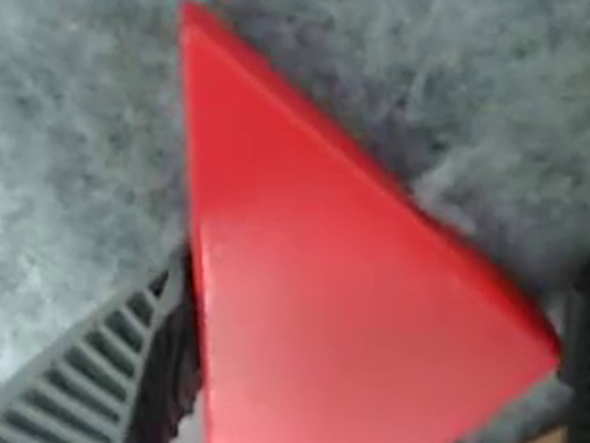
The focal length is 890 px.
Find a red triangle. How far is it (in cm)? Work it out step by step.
Location: (365, 342)
Endpoints: (200, 307), (513, 287)
Size in pixels = sqrt((513 - 200)^2 + (307 - 287)^2) = 314 px
Physical size ≈ 3.9 cm
Distance = focal length * physical size / size in pixels = 890 * 3.9 / 314 = 11.1 cm
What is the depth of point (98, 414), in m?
0.09
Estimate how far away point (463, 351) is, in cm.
11.1
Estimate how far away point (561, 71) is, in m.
0.11
